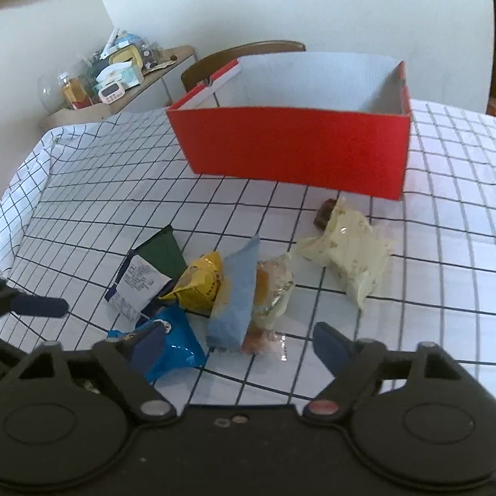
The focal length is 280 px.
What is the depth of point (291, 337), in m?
0.223
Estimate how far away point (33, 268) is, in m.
0.375
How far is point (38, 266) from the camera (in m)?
0.375
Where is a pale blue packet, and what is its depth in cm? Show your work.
Pixel: (231, 316)
Endpoints: (223, 347), (248, 242)
Span in pixels = sqrt((248 - 223)**2 + (347 - 242)**2) = 108 px
Physical span ~ 8.5 cm
Distance = focal length * physical span / span in pixels = 280 * 8.5 / 108 = 22.0 cm
